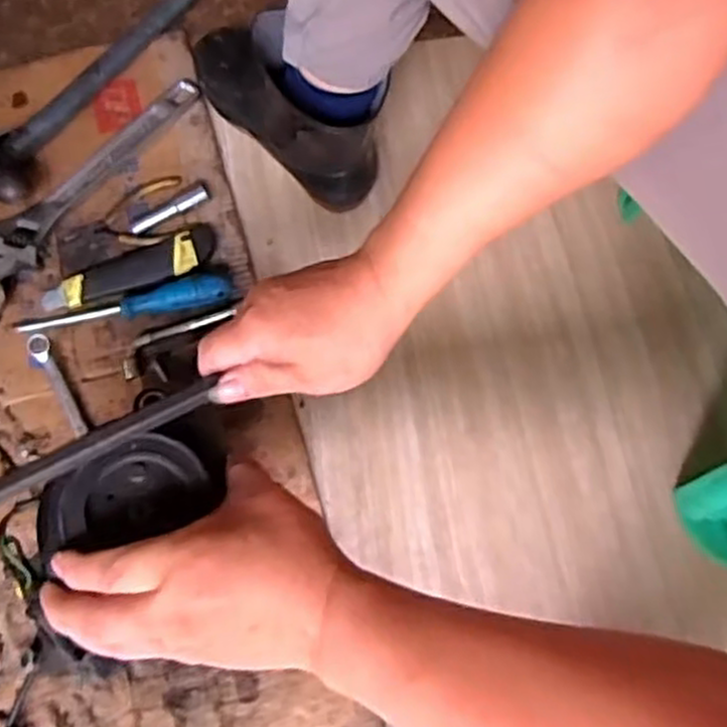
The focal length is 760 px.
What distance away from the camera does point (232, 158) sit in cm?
74.9

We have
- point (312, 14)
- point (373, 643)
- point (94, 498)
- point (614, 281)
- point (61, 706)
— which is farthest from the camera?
point (614, 281)

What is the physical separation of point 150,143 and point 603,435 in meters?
0.509

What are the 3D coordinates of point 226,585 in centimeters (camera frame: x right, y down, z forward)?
(-6.8, 10.4, 39.8)

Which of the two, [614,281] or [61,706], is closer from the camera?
[61,706]

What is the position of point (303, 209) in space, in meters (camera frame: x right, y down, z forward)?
(-0.060, -0.156, 0.739)

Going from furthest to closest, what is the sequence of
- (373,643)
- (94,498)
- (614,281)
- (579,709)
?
1. (614,281)
2. (94,498)
3. (373,643)
4. (579,709)

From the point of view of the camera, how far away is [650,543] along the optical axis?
2.199 feet

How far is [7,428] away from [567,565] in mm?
479

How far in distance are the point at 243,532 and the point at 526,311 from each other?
403mm

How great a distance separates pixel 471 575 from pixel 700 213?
0.372 metres

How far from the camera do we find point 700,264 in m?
0.381

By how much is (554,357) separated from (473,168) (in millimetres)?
369

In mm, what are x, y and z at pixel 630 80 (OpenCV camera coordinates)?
(121, -130, 335)

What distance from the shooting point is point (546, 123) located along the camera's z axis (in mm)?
352

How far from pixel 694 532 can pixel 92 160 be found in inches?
24.96

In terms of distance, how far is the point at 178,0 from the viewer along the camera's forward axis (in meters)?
0.782

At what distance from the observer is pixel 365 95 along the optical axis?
23.62 inches

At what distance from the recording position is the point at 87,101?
72.8 centimetres

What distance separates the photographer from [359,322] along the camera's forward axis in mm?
418

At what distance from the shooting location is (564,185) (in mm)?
373

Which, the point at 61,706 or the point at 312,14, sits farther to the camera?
the point at 61,706
